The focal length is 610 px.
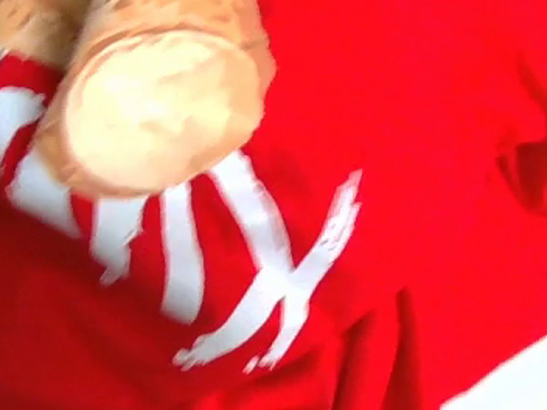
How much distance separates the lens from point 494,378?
0.774 ft

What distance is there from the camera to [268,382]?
0.578ft

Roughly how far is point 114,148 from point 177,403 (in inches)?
2.81

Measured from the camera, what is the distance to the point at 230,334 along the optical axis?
158 millimetres

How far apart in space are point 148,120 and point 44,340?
62 millimetres

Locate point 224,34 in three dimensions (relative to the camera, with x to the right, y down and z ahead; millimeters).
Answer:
(-11, -38, 140)

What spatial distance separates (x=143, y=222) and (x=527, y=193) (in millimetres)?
173

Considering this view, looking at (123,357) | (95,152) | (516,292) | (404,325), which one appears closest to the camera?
(95,152)

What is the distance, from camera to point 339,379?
0.187 meters

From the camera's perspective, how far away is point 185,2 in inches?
5.44

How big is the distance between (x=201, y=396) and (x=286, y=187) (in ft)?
0.201

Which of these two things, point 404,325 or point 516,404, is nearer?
point 404,325

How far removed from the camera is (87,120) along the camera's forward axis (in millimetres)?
133

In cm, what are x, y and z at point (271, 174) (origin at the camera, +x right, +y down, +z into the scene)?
(0.0, -0.8, 16.0)

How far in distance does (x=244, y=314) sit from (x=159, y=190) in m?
0.040

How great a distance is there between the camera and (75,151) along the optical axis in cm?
13.3

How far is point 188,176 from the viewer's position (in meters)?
0.147

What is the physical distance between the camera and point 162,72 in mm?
136

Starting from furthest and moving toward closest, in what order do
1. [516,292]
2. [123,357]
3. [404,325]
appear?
[516,292] > [404,325] > [123,357]

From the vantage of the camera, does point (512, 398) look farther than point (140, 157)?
Yes

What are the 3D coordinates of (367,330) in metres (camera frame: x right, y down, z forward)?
(0.030, 0.039, 0.190)

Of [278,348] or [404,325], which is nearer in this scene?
[278,348]

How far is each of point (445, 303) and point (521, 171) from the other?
79 millimetres
